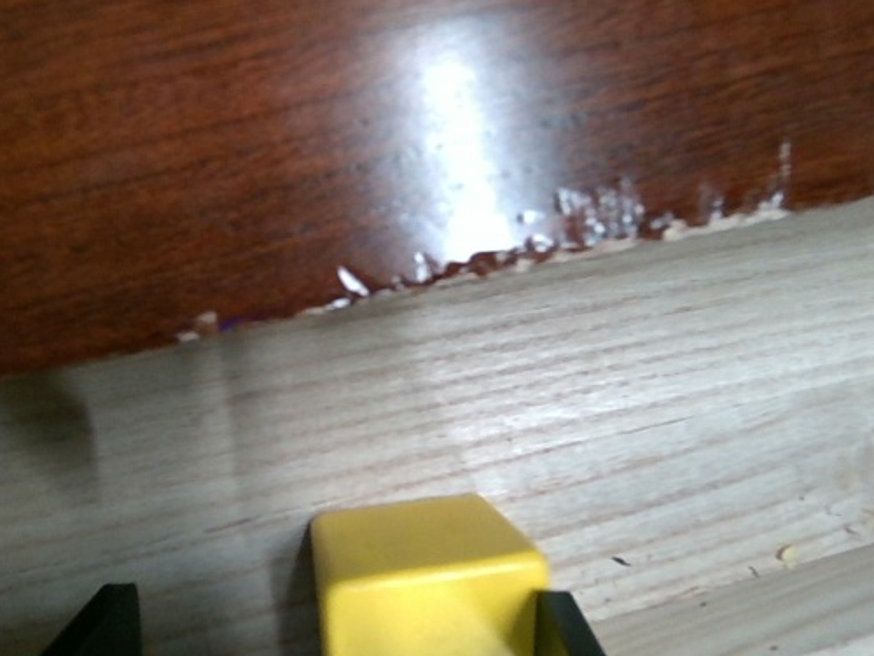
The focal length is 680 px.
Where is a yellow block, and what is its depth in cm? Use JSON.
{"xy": [429, 583], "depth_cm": 13.7}
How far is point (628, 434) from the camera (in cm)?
19.5
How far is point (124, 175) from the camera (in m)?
0.09
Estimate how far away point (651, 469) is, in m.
0.20
